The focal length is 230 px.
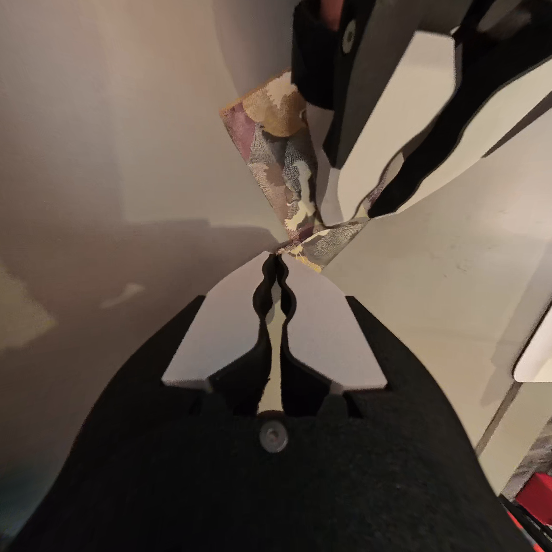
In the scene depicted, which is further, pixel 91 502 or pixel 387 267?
pixel 387 267

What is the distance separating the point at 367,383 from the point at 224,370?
4.0 centimetres

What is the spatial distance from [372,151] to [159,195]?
98mm

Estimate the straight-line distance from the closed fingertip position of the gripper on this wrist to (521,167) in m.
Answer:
0.217

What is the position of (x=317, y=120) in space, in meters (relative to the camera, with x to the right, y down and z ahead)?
(0.020, -0.074, 0.110)

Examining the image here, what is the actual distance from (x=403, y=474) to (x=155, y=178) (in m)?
0.137

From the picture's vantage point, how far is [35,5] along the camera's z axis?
3.31 inches

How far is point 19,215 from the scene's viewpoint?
0.101 m

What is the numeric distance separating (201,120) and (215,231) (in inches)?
2.10

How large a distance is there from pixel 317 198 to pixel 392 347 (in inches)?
3.21

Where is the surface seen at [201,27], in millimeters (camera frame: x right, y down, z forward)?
(-32, -108, 101)

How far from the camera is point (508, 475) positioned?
0.410 m

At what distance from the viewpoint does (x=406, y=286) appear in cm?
18.9

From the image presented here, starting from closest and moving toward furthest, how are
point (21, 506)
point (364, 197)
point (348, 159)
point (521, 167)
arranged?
point (348, 159) → point (364, 197) → point (21, 506) → point (521, 167)

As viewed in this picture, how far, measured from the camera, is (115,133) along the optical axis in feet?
0.337

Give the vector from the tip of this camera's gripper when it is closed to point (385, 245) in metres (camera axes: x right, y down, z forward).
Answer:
(0.080, -0.012, 0.026)

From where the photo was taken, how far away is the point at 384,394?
6.1cm

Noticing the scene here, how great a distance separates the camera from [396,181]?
12.8cm

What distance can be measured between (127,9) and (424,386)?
17.1 cm

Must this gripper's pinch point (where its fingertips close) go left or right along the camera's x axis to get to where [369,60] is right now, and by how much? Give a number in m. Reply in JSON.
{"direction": "right", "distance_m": 0.024}

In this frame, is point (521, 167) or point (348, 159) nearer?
point (348, 159)

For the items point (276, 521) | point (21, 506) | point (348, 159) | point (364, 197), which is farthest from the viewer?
point (21, 506)

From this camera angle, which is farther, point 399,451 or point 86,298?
point 86,298

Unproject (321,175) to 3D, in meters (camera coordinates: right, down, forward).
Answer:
(0.021, -0.046, 0.106)

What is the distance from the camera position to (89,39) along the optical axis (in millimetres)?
91

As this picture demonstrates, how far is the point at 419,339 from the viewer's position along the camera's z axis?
215 millimetres

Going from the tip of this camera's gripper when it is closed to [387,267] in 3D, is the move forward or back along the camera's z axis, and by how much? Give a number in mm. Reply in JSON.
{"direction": "forward", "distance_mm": 34}
